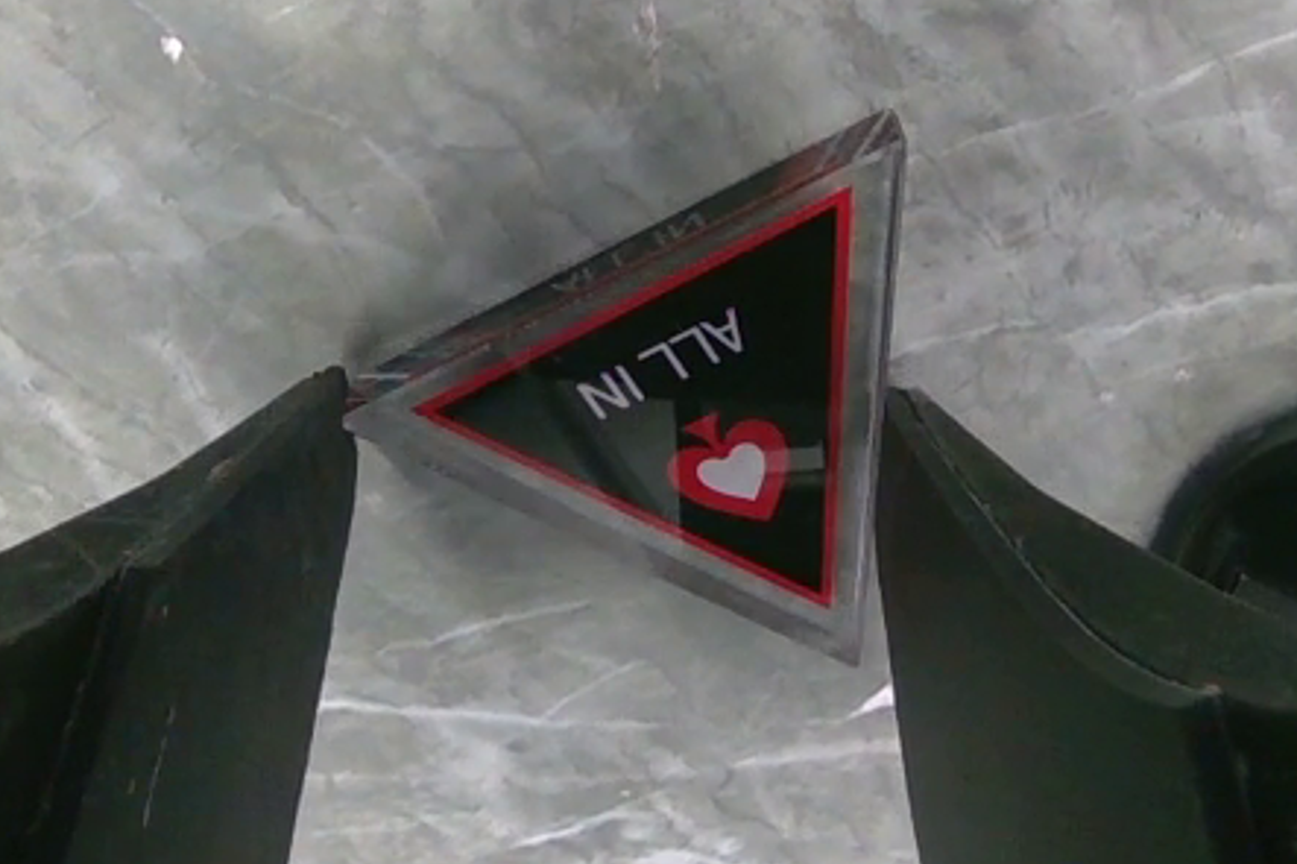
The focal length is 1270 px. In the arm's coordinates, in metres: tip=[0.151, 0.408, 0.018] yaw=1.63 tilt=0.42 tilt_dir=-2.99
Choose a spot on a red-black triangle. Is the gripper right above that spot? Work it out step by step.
Red-black triangle: at (668, 411)
Spot straight below the gripper: (612, 405)
Gap right in the picture ≈ 0.007 m
Gap up in the picture ≈ 0.002 m
Picture right, in the arm's axes = (cos(yaw), sin(yaw)) = (cos(1.63), sin(1.63)) = (-0.059, 0.998)
Picture up, in the arm's axes = (-sin(yaw), cos(yaw)) = (-0.998, -0.059)
Move = gap right × picture right + gap up × picture up = 0.007 × (-0.059, 0.998) + 0.002 × (-0.998, -0.059) = (-0.002, 0.007) m
New position = tip + move = (0.151, 0.408) + (-0.002, 0.007) = (0.149, 0.415) m
Length of the move = √((-0.002)² + 0.007²) = 0.007 m
Lined up (within 0.02 m)? 0.007 < 0.02, so yes
